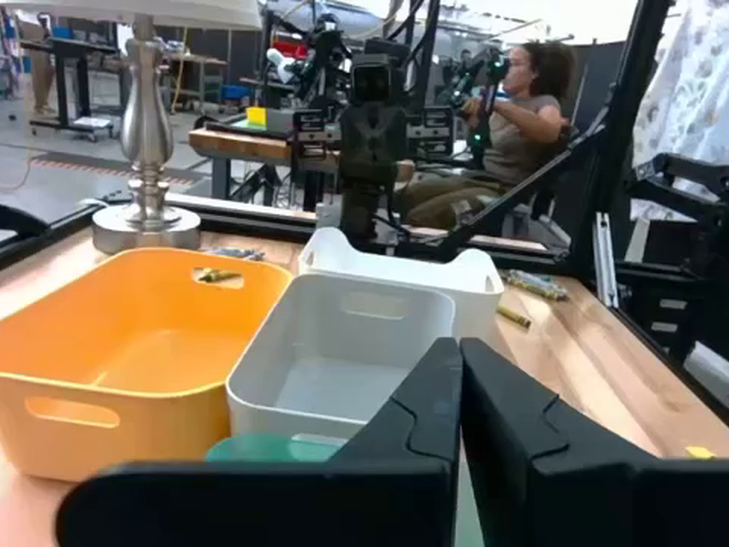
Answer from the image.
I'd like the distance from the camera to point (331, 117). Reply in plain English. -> Close to 61.3 cm.
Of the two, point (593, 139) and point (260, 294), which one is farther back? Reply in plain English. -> My answer is point (593, 139).
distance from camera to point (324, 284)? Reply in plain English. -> The camera is 43.2 cm from point (324, 284).
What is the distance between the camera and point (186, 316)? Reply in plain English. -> That's 46.4 cm.
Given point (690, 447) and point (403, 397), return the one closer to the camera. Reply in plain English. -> Point (403, 397) is nearer.
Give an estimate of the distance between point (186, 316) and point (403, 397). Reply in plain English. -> It's about 42.3 cm.
